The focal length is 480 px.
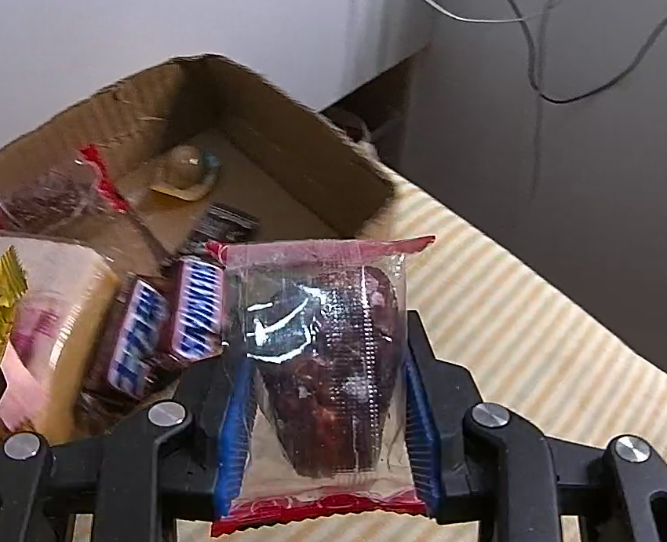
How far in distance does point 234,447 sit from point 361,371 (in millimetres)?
28

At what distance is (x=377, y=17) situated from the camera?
484 millimetres

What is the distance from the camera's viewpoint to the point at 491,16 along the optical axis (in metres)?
0.49

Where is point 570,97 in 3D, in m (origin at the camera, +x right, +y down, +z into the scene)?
(0.276, -0.191, 0.484)

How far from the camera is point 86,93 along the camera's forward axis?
0.30m

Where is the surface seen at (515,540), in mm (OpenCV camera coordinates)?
(25, 38, 56)

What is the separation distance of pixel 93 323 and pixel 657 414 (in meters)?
0.28

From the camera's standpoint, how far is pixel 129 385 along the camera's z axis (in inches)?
7.51

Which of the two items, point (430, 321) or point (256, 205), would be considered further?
point (256, 205)

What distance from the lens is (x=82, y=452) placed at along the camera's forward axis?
7.5 cm

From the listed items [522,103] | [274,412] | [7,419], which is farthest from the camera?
[522,103]

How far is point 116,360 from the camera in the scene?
19.5 cm

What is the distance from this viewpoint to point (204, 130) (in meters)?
0.30

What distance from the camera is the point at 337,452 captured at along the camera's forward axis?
3.51 inches

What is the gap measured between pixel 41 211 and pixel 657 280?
66.2cm

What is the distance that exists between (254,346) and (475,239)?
19.6 cm

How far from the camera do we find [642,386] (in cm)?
21.1

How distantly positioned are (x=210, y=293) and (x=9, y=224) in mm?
123

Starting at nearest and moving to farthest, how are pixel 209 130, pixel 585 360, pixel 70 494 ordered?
1. pixel 70 494
2. pixel 585 360
3. pixel 209 130

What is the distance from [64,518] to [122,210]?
225 mm

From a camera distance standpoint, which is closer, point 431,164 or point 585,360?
point 585,360

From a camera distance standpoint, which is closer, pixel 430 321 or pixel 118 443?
pixel 118 443

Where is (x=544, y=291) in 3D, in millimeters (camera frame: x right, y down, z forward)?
(114, 14, 245)
